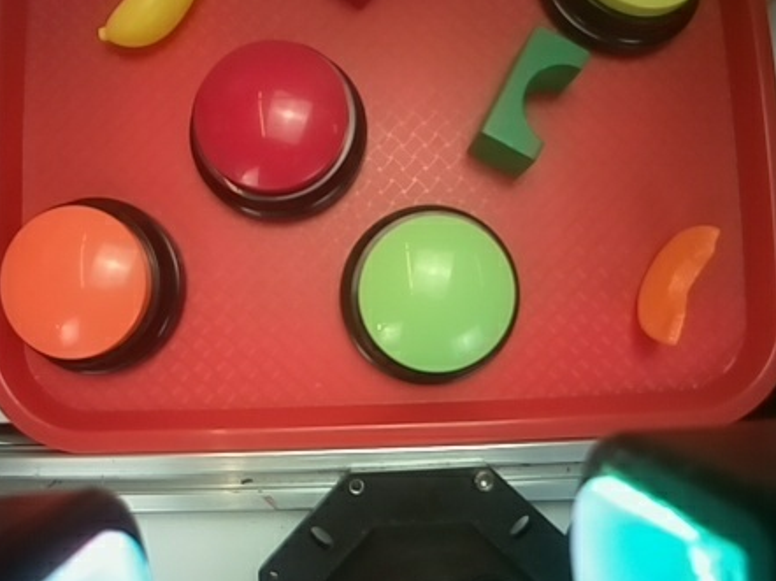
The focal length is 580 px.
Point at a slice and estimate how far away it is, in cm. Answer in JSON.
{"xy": [678, 285], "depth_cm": 27.5}
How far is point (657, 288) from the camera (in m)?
0.281
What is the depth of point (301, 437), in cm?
27.3
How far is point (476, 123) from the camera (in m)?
0.294
